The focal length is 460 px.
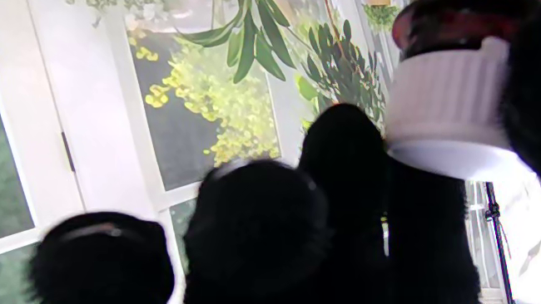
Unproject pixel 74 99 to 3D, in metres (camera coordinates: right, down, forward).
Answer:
(-0.188, -0.050, 0.450)

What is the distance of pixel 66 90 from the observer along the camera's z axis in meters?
0.44

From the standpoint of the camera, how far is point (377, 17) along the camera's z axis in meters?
0.95

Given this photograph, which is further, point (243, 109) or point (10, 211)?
point (243, 109)

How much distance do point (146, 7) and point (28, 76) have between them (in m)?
0.15

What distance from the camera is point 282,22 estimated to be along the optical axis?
68.3 centimetres

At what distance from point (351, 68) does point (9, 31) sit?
556 millimetres

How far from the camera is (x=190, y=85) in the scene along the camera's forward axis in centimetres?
55.4

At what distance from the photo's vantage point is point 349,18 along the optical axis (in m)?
0.83

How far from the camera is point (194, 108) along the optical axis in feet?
1.83

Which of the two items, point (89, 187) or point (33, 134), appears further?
point (89, 187)

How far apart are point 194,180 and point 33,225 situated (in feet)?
0.62

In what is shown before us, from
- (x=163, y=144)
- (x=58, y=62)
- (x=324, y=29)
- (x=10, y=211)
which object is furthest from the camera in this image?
(x=324, y=29)

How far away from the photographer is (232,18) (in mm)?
608

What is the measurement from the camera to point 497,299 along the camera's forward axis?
117.4cm

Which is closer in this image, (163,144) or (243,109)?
(163,144)

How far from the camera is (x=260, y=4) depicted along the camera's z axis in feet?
2.12

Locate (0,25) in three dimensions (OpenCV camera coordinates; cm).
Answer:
(-23.1, -10.8, 40.8)

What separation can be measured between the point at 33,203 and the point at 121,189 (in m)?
0.09

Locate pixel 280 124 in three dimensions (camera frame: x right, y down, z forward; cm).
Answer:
(1.7, -4.0, 67.0)

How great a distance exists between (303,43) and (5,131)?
0.45 meters

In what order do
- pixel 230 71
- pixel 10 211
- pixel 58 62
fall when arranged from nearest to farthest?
pixel 10 211
pixel 58 62
pixel 230 71

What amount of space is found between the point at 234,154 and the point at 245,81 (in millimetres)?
100
